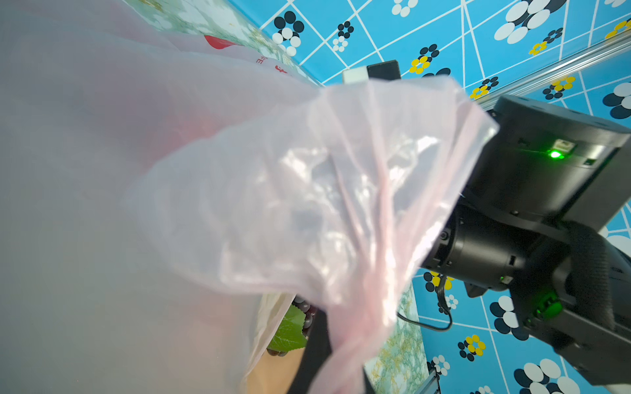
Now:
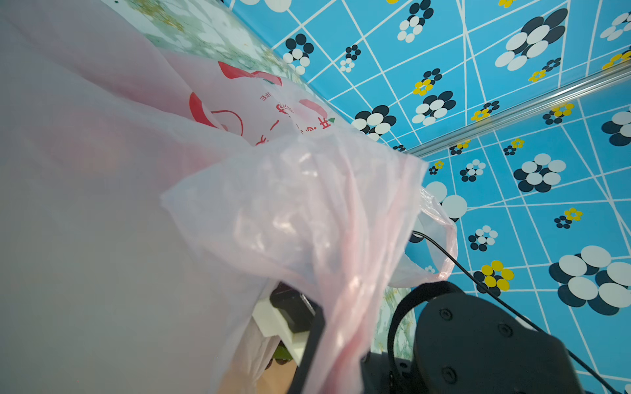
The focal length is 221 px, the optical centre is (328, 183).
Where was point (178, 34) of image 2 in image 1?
[157, 14]
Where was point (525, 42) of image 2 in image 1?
[526, 12]
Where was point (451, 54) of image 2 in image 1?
[449, 28]
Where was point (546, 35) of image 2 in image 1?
[548, 3]
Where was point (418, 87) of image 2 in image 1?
[415, 65]
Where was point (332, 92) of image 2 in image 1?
[326, 73]
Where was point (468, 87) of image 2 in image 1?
[466, 63]
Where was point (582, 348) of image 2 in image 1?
hidden
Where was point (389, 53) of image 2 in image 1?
[383, 28]
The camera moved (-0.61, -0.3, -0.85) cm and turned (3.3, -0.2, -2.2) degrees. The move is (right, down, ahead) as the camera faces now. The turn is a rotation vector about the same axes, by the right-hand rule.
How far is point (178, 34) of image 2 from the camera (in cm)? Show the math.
In image 1: (157, 14)
Lens distortion: small, but non-square pixels can throw off triangulation
Depth ≈ 31.9 cm
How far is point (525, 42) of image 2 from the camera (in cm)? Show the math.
In image 1: (526, 12)
Lens distortion: small, but non-square pixels can throw off triangulation
Depth ≈ 53.0 cm
